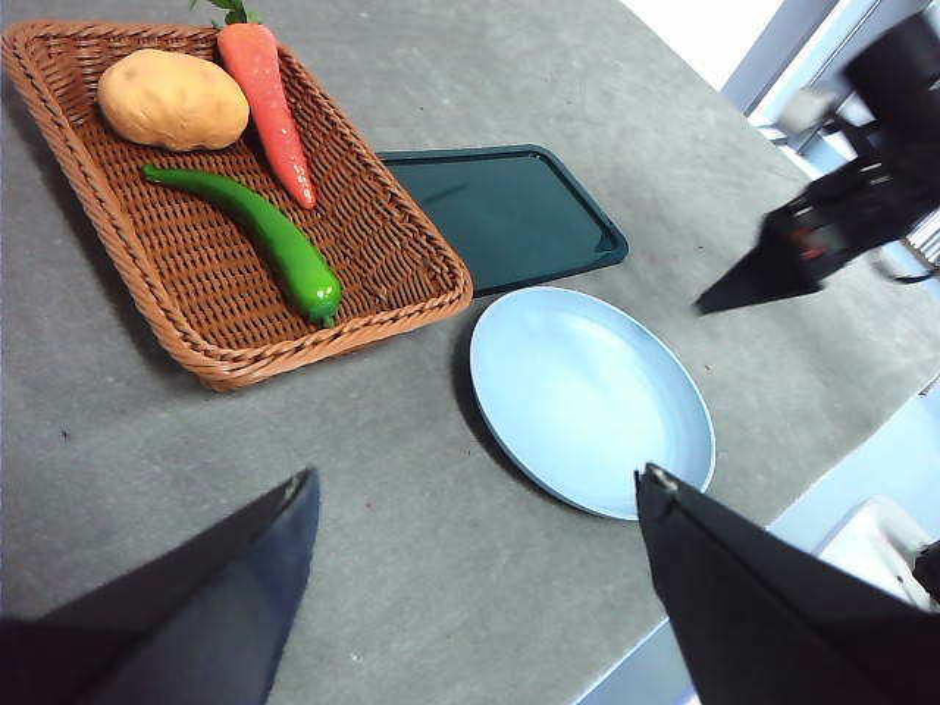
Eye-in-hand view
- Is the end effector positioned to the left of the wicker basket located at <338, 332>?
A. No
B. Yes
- A
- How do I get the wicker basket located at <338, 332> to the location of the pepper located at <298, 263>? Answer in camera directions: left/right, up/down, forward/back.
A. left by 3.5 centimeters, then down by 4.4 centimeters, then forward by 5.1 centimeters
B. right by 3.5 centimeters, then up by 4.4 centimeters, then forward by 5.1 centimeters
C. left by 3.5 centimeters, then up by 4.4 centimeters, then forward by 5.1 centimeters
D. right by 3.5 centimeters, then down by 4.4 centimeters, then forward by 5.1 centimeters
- C
